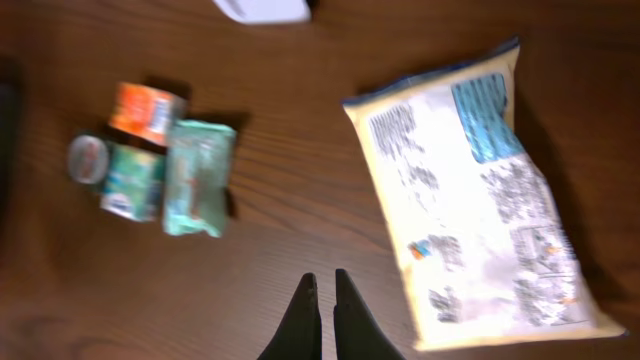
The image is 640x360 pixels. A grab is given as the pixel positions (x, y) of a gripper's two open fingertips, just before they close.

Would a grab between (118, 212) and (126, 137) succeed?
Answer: Yes

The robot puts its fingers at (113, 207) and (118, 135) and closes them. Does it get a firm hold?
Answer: Yes

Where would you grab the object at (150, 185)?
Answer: [[139, 222], [141, 142]]

